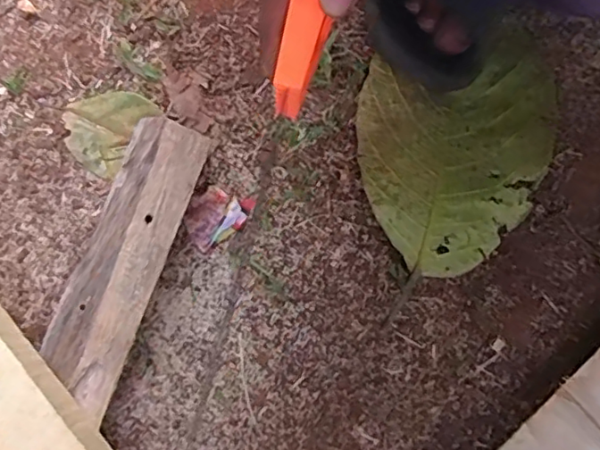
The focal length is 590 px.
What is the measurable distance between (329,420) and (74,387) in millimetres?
172

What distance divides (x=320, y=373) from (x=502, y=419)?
12.9 centimetres

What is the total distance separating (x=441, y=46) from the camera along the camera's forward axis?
1.520 feet

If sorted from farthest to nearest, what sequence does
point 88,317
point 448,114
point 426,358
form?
point 448,114 > point 426,358 > point 88,317

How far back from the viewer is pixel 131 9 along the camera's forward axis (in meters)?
0.465

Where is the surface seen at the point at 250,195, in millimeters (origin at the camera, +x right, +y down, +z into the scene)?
(-38, -22, 441)

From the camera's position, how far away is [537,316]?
0.440 m

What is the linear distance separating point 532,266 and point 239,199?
224 mm

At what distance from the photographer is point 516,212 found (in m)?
0.441

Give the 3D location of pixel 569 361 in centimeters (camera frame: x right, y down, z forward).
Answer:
(19.0, 9.6, 43.1)

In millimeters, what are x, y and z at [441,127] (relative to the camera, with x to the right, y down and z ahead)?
(111, -77, 465)

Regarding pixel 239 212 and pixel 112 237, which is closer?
pixel 112 237

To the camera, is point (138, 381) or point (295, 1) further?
point (138, 381)

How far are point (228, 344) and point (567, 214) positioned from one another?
0.275m

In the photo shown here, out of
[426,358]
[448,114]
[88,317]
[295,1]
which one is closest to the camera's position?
[295,1]

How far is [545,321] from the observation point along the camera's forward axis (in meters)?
0.439

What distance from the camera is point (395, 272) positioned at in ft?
1.432

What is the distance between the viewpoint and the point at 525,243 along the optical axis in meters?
0.455

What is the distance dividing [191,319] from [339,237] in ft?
0.407

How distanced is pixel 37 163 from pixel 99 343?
0.509 feet

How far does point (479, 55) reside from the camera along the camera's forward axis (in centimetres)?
46.3

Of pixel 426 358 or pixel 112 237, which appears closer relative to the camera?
pixel 112 237

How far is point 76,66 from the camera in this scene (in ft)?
1.488
